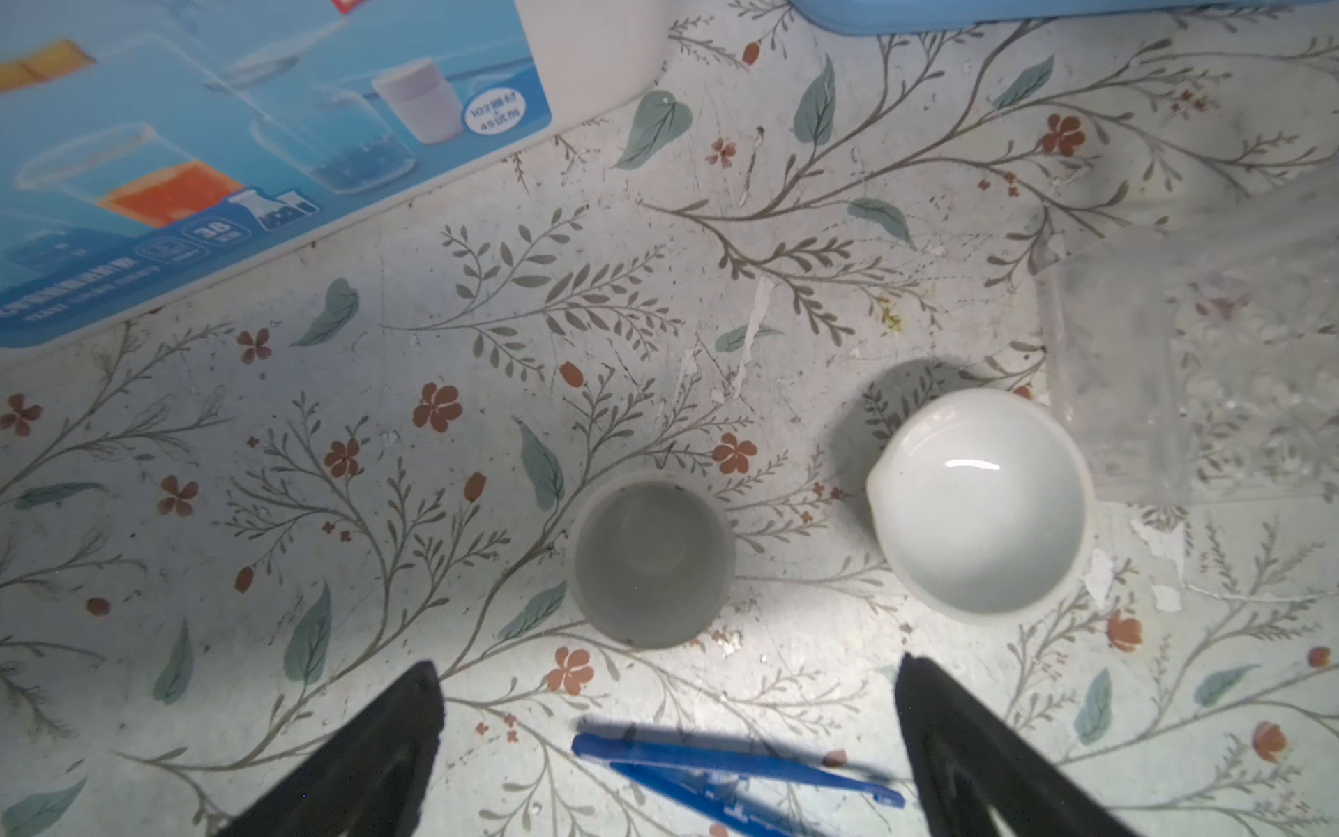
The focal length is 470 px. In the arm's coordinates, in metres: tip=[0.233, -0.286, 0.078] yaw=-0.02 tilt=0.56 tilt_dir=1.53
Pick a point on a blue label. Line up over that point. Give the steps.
Blue label: pixel (182, 166)
Going straight down, the gripper lands at: (664, 639)
Offset right in the image: about -0.121 m
Offset up in the image: about 0.113 m
Image right, in the arm's axes = (cos(yaw), sin(yaw)) = (cos(-0.02), sin(-0.02)) = (1.000, -0.020)
Image up, in the arm's axes = (-sin(yaw), cos(yaw)) = (0.020, 1.000)
Move = offset right * image right + offset up * image up = -0.121 * (1.000, -0.020) + 0.113 * (0.020, 1.000) = (-0.119, 0.115) m
Goal = tip + move = (0.233, -0.286) + (-0.119, 0.115) = (0.114, -0.171) m
Distance to move = sqrt((-0.119)^2 + 0.115^2) = 0.165 m
Lined up already (within 0.02 m)? 0.165 >= 0.02, so no
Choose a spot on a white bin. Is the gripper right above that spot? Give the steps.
White bin: pixel (593, 51)
Going straight down, the gripper lands at: (664, 639)
Offset right in the image: about -0.021 m
Offset up in the image: about 0.160 m
Image right, in the arm's axes = (cos(yaw), sin(yaw)) = (cos(-0.02), sin(-0.02)) = (1.000, -0.020)
Image up, in the arm's axes = (-sin(yaw), cos(yaw)) = (0.020, 1.000)
Move = offset right * image right + offset up * image up = -0.021 * (1.000, -0.020) + 0.160 * (0.020, 1.000) = (-0.018, 0.160) m
Goal = tip + move = (0.233, -0.286) + (-0.018, 0.160) = (0.215, -0.126) m
Distance to move = sqrt((-0.018)^2 + 0.160^2) = 0.161 m
Lined up (within 0.02 m)? 0.161 >= 0.02, so no
